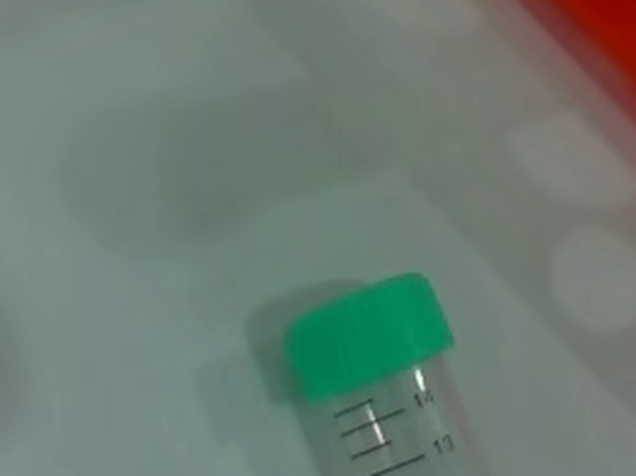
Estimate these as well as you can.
### What is the depth value of the spot at 226,146? Roughly is fine. Use a full sentence.
The distance between the lens and the spot at 226,146 is 0.20 m.

### Depth to the spot at 405,83, please. Roughly is fine. Tell me briefly.
The depth at the spot at 405,83 is 0.22 m.

### Which of these two is further from the camera: the spot at 417,78, the spot at 8,245? Use a full sentence.
Comparing the spot at 8,245 and the spot at 417,78, the more distant object is the spot at 417,78.

### How far is the spot at 634,370 located from the spot at 417,78? Roughly is fine. Use a full sentence.
The direct distance between the spot at 634,370 and the spot at 417,78 works out to 0.05 m.

### farther from camera: the spot at 634,370 or the spot at 354,298? Use a full sentence.
Seen from the camera, of the spot at 634,370 and the spot at 354,298 the further one is the spot at 634,370.

### distance camera the spot at 380,109
Roughly is fine. Use a full sentence.
The range from the camera to the spot at 380,109 is 0.21 m.

### Now find how far the spot at 8,245 is from the spot at 226,146. Roughly is fine. Use a full sentence.
The actual distance between the spot at 226,146 and the spot at 8,245 is close to 0.03 m.

